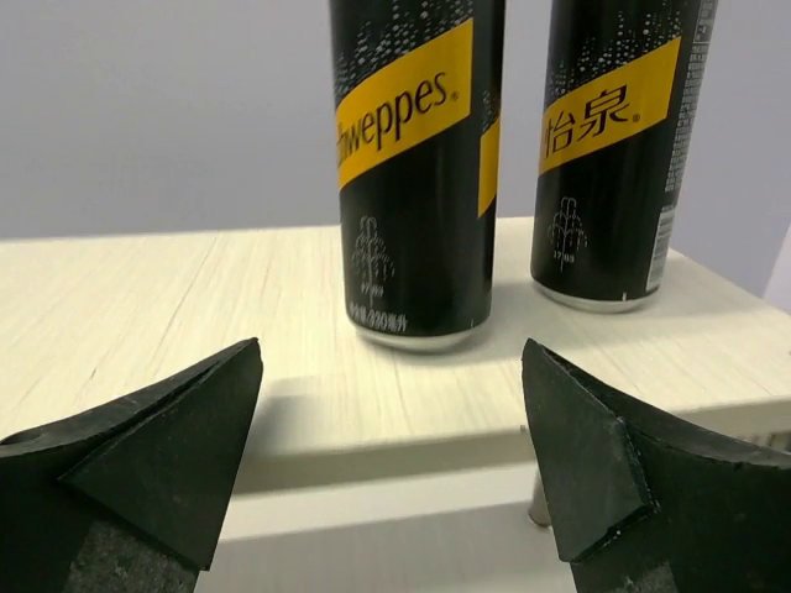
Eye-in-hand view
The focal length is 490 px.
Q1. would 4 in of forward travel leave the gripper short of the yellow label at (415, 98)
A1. no

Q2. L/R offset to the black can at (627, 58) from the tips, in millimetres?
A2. right 79

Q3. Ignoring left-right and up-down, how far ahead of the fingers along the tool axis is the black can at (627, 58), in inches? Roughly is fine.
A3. 3

